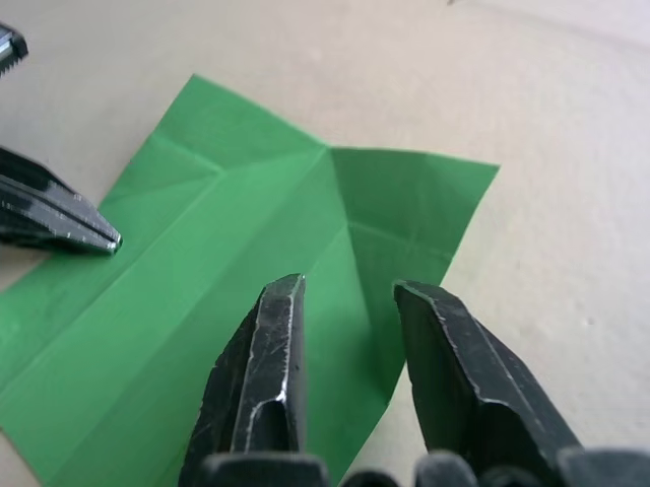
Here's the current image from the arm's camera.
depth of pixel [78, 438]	0.112 m
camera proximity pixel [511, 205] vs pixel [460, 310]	pixel [460, 310]
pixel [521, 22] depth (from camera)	0.161 m
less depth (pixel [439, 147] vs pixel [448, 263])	pixel [448, 263]
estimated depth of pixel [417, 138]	0.144 m
